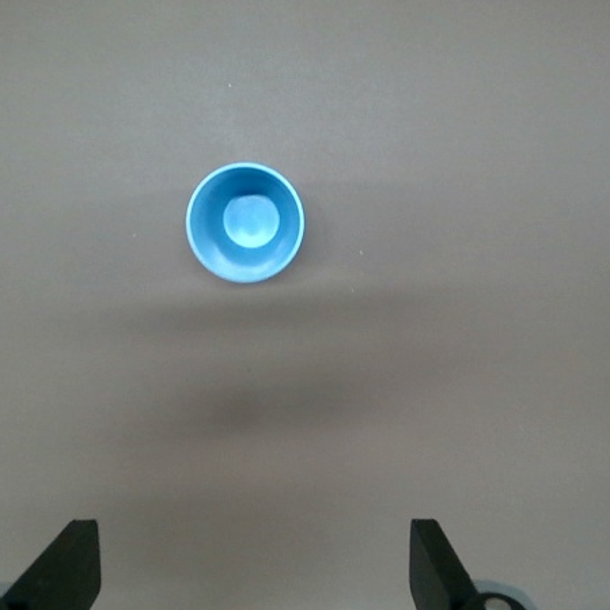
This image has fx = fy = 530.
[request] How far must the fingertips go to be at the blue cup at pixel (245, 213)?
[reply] 324 millimetres
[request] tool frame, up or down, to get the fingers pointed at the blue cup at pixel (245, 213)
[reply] up
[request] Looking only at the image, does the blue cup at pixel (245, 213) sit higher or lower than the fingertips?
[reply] higher
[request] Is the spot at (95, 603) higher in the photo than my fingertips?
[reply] no
